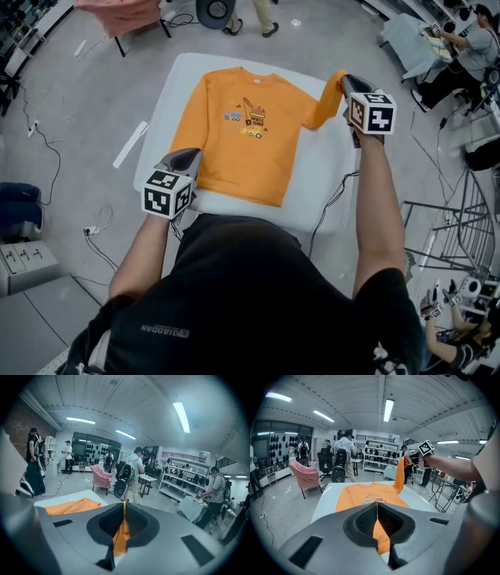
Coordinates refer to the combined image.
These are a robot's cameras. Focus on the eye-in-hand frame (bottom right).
> Does pixel (370, 465) appear closer to the camera than pixel (339, 456) in this picture?
No
> Which one is closer to the lens, the sleeve at (399, 476) or pixel (391, 472), in this image? Use a full sentence.
Comparing how far the sleeve at (399, 476) and pixel (391, 472) are from the camera, the nearer is the sleeve at (399, 476).
> Is it pixel (396, 452) or pixel (335, 461) that's farther from the camera? Use a full sentence.
Of pixel (396, 452) and pixel (335, 461), the camera is farther from pixel (396, 452).
> What's the z-distance of pixel (368, 478) from the camera, in m? Use a full sentence.
The photo places pixel (368, 478) at a depth of 2.61 metres.
> Can you estimate how far pixel (391, 472) is from the sleeve at (399, 476), in m? Use a full sentence.
Taking depth into account, the sleeve at (399, 476) and pixel (391, 472) are 2.01 metres apart.
